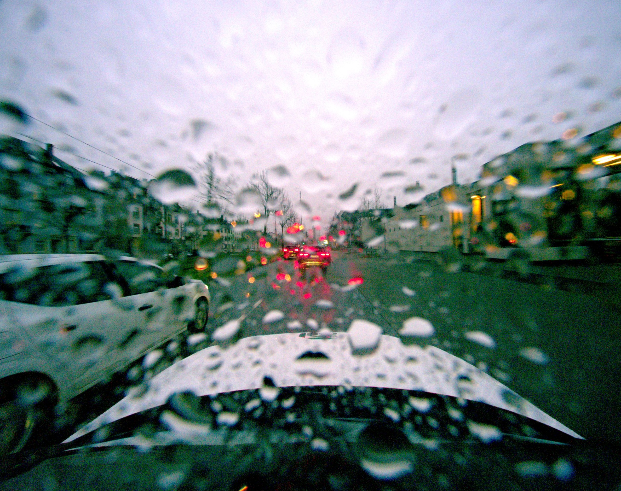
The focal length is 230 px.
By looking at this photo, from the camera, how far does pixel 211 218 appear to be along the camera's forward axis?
1295cm

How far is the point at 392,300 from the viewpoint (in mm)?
6149

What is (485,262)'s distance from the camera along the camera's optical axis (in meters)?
12.4

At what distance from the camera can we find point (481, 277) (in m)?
8.30

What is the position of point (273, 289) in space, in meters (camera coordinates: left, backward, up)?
(1.45, -8.18, -1.56)

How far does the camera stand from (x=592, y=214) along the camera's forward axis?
1058cm

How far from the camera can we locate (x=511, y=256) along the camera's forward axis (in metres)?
11.9

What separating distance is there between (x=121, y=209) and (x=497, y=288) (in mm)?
59898

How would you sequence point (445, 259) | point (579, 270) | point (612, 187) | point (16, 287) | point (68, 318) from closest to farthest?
point (16, 287), point (68, 318), point (579, 270), point (612, 187), point (445, 259)

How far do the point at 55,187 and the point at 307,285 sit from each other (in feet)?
55.4

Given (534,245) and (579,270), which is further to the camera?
(534,245)

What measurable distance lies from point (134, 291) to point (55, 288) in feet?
2.64

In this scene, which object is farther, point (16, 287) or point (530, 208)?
point (530, 208)

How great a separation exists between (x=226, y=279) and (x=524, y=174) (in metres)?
14.8

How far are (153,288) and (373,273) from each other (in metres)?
9.72

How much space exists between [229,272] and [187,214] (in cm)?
318

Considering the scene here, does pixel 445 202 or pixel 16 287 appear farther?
pixel 445 202

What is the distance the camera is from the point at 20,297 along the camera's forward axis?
5.70 feet

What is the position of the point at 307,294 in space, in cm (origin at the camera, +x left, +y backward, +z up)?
(37, -1231, -261)

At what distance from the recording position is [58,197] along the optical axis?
1467 cm

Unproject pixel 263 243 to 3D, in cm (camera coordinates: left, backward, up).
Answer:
(562, -2557, 5)

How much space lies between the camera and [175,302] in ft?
11.2

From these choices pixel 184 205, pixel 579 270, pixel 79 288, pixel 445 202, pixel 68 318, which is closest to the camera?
pixel 68 318
